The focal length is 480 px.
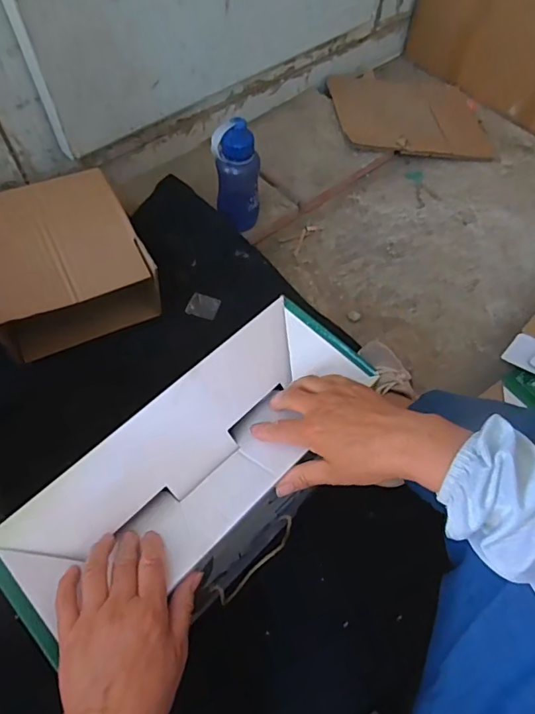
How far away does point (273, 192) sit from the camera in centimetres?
104.4

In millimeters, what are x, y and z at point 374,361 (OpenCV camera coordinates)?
(186, 9, 834)

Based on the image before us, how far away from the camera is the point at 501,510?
311 millimetres

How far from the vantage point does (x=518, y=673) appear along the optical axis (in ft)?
1.137

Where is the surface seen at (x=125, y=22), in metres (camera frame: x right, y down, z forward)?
(-0.222, -0.522, 0.748)

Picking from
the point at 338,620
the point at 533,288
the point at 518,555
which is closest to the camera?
the point at 518,555

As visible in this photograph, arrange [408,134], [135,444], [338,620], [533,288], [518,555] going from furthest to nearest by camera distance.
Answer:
[408,134] > [533,288] > [338,620] > [135,444] > [518,555]

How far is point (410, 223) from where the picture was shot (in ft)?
3.481

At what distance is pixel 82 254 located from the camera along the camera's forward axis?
0.796 meters

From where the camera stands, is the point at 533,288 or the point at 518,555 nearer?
the point at 518,555

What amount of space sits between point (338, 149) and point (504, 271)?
45.5 cm

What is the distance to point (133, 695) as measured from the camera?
308 millimetres

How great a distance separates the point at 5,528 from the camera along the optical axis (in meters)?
0.381

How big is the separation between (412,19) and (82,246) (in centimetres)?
108.8

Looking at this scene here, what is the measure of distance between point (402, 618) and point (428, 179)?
913 millimetres

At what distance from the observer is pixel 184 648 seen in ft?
1.147

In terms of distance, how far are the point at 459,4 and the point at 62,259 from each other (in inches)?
44.32

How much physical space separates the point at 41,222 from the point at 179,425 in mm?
547

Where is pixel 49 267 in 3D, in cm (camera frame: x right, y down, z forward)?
(-35.3, -14.4, 77.6)

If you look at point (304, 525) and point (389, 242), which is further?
point (389, 242)

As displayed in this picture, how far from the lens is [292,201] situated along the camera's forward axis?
1.047m

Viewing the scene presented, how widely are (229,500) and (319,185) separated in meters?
0.827
